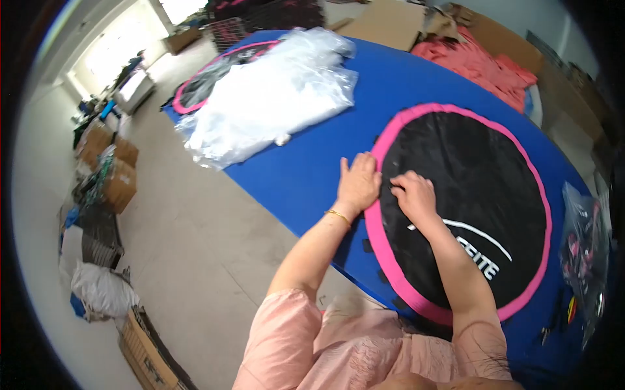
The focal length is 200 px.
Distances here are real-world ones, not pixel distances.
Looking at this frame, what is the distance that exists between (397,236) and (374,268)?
0.093 metres

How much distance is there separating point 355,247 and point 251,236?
2.601 feet

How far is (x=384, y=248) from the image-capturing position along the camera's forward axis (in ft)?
1.418

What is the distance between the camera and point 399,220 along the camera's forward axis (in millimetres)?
463

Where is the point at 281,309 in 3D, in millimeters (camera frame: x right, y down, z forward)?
(-56, 170, 254)

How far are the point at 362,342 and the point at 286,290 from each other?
0.478 ft

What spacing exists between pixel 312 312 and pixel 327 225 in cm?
18.1

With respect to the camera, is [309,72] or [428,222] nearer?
[428,222]

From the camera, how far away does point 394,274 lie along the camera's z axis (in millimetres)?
400

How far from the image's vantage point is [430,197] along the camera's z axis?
39.5 cm

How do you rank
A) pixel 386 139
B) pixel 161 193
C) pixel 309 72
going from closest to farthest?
pixel 386 139, pixel 309 72, pixel 161 193

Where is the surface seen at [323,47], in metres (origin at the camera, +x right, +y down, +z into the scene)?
(0.014, -0.636, 0.704)

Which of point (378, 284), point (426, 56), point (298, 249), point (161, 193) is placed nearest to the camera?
point (298, 249)

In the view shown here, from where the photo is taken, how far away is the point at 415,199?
1.302 ft

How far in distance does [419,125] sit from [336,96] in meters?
0.293

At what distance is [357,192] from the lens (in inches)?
18.36

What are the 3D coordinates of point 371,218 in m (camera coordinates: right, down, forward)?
(0.123, 0.061, 0.471)

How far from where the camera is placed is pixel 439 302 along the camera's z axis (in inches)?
14.55

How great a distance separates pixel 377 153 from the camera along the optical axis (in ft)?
1.781

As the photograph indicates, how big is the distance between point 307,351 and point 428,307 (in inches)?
12.35

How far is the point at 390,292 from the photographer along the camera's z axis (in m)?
0.391

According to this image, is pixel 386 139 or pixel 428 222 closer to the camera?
pixel 428 222

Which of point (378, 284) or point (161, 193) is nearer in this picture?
point (378, 284)
